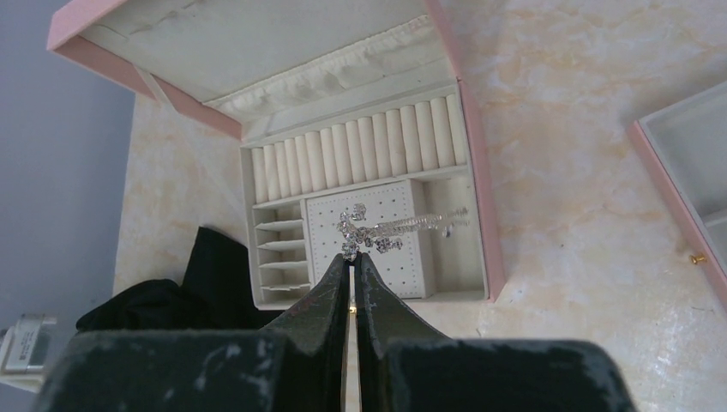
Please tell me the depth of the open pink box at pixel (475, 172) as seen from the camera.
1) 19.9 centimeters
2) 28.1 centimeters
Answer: 2) 28.1 centimeters
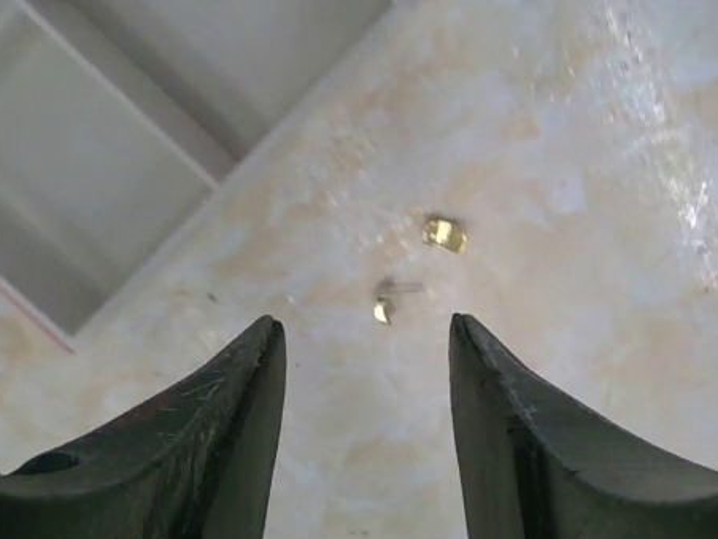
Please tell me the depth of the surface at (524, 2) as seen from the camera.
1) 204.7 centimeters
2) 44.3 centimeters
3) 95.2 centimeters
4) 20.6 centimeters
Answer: 4) 20.6 centimeters
